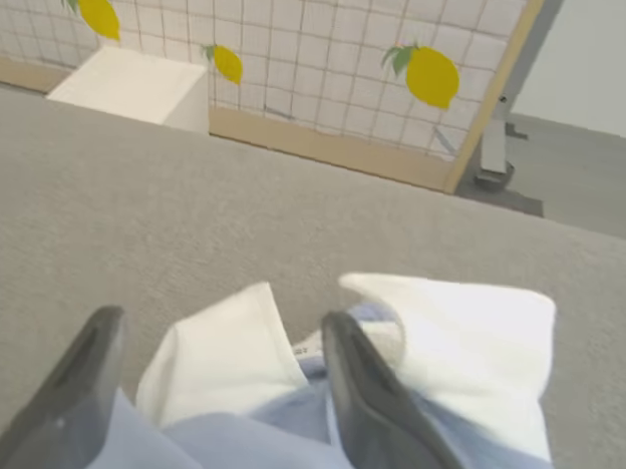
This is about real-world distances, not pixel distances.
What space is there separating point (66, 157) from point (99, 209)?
0.237ft

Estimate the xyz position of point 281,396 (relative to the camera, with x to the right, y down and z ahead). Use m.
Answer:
(-0.011, 0.060, 0.183)

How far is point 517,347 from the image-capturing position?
0.611 ft

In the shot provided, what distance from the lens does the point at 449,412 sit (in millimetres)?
172

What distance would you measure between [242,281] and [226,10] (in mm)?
667

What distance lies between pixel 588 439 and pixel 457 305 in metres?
0.139

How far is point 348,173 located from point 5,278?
26.2 centimetres

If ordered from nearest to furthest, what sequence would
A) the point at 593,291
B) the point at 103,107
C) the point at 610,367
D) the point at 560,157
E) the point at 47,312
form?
1. the point at 47,312
2. the point at 610,367
3. the point at 593,291
4. the point at 103,107
5. the point at 560,157

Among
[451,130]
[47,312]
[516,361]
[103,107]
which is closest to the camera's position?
[516,361]

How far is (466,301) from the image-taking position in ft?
0.621

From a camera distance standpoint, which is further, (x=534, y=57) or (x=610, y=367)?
(x=534, y=57)

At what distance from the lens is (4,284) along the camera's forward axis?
0.268 m

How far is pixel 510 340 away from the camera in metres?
0.187

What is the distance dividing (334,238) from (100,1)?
77.4cm

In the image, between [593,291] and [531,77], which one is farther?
[531,77]

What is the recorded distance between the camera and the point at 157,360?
20.1 cm

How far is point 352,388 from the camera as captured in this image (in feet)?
0.288

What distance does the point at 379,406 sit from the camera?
0.274ft

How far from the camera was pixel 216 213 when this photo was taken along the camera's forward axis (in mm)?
339

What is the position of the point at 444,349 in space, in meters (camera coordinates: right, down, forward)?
(0.043, 0.039, 0.176)

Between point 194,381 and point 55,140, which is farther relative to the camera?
point 55,140

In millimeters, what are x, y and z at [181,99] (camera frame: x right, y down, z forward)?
(-220, -229, 832)

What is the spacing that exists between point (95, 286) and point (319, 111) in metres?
0.699
